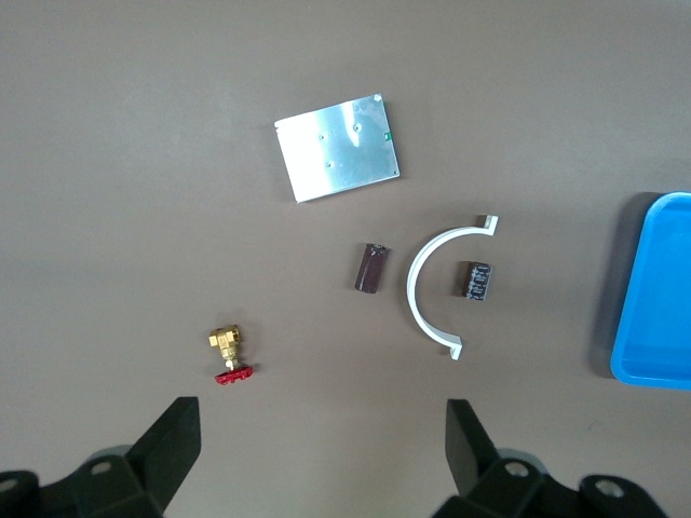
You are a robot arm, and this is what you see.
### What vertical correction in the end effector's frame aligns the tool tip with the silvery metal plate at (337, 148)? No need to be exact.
up: 0.17 metres

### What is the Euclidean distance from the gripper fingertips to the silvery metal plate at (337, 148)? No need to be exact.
around 0.39 metres

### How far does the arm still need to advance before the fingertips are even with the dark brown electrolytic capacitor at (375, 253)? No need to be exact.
around 0.38 metres

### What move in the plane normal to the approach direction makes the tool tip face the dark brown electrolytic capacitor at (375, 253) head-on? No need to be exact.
right: 0.04 metres, up: 0.04 metres

